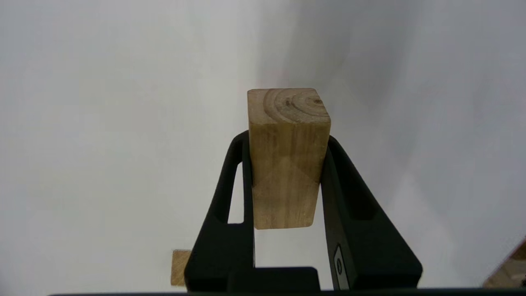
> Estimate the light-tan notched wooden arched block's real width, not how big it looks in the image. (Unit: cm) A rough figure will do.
3cm.
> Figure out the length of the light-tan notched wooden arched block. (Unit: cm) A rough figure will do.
6cm.
